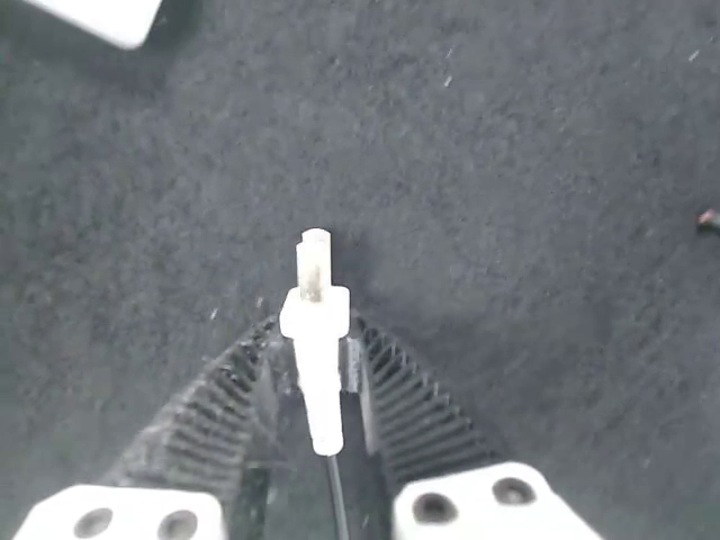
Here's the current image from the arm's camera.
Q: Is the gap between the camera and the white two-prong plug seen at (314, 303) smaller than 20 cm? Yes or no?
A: Yes
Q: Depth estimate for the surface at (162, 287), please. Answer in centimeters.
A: Close to 12.0 cm.
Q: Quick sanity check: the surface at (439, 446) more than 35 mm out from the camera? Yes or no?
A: Yes
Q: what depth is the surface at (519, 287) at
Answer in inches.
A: 4.9 in.
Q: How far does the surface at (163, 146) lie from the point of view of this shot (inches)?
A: Roughly 4.5 in.
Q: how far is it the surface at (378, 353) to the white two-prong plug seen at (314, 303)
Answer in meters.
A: Around 0.018 m.
